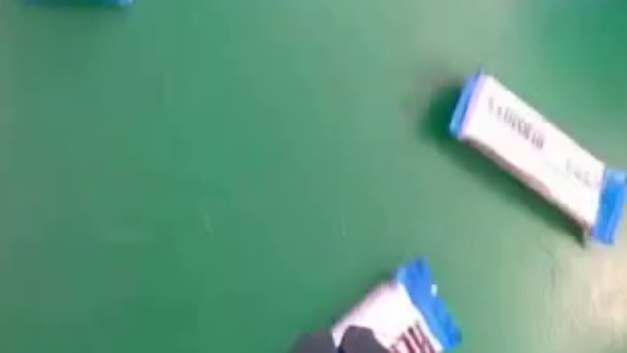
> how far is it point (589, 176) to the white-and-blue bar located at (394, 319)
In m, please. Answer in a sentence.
Taking depth into account, point (589, 176) and the white-and-blue bar located at (394, 319) are 0.115 metres apart.
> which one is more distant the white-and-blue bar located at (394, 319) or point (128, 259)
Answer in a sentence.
Of the white-and-blue bar located at (394, 319) and point (128, 259), the one sitting further away is the white-and-blue bar located at (394, 319).
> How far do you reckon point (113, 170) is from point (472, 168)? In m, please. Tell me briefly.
The distance separating point (113, 170) and point (472, 168) is roughly 0.134 metres.
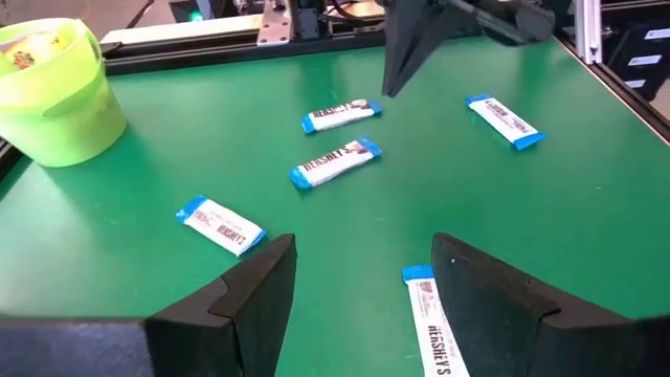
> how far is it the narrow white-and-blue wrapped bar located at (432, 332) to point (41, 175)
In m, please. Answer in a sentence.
Taking depth into account, the narrow white-and-blue wrapped bar located at (432, 332) and point (41, 175) are 0.449 metres apart.
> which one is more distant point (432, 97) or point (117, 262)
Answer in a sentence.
Of point (432, 97) and point (117, 262), the one sitting further away is point (432, 97).
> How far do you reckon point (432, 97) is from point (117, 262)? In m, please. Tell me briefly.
The distance separating point (432, 97) and point (117, 262) is roughly 0.378 metres.
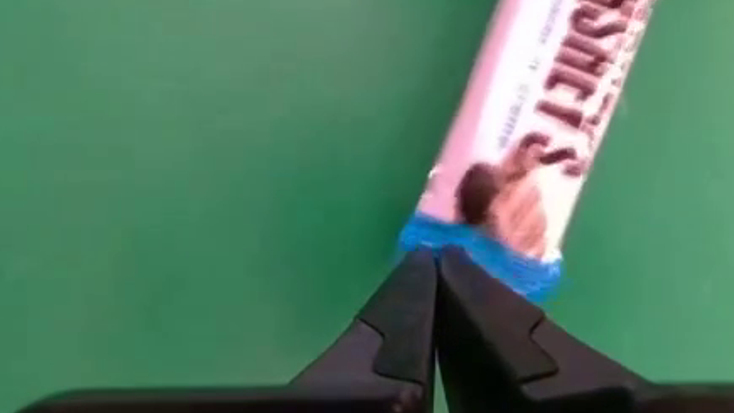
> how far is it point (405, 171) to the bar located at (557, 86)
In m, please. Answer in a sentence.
Taking depth into account, point (405, 171) and the bar located at (557, 86) are 0.034 metres apart.
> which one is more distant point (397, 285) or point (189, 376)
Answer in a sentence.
Of point (397, 285) and point (189, 376), the one sitting further away is point (189, 376).
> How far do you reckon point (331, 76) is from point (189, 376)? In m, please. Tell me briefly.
The distance separating point (331, 76) and point (189, 376) is roughly 0.069 metres.
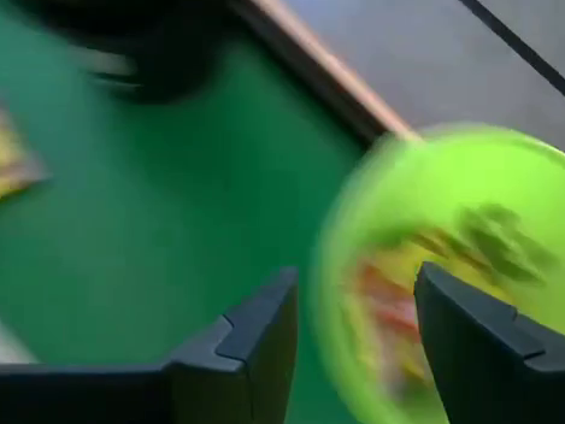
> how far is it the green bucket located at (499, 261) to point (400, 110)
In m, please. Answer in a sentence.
Taking depth into account, the green bucket located at (499, 261) and point (400, 110) are 1.186 metres apart.
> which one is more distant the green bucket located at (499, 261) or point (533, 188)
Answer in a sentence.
Of the green bucket located at (499, 261) and point (533, 188), the one sitting further away is the green bucket located at (499, 261).
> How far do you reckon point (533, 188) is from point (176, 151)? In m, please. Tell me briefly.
The distance separating point (533, 188) and point (176, 151) is roughly 0.222 metres.
